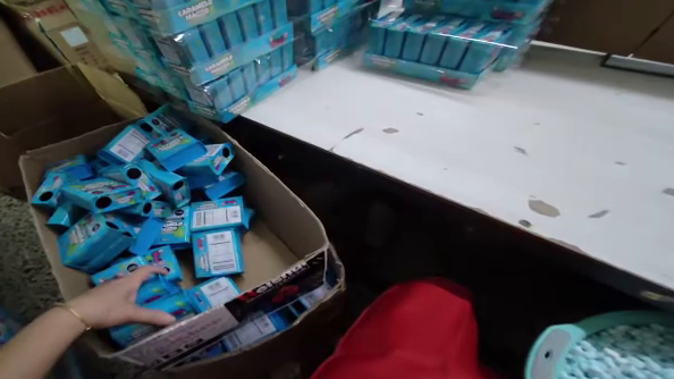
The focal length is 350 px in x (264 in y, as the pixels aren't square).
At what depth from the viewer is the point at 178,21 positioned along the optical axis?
40.1 cm

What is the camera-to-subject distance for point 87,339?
35.1 centimetres

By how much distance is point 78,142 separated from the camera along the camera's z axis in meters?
0.614

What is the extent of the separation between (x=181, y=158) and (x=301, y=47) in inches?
13.64

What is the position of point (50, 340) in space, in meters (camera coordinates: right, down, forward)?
(-0.255, 0.179, 0.269)

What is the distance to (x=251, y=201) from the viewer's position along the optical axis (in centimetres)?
63.7

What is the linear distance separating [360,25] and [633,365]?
0.770 meters

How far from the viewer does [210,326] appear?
0.422 metres

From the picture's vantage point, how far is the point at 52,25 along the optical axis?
57.31 inches

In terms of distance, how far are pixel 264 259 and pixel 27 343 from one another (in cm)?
37.0

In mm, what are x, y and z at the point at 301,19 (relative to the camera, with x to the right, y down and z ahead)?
(-66, -378, 594)

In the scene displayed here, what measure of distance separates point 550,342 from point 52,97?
1.405 metres

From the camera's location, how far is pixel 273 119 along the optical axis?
0.592 metres

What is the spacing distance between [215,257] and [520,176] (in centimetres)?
46.3

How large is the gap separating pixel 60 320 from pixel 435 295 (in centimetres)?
46.0

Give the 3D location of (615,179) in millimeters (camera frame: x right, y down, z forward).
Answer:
(330, -15, 517)

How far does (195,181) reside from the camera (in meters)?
0.607

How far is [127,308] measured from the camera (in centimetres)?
34.7
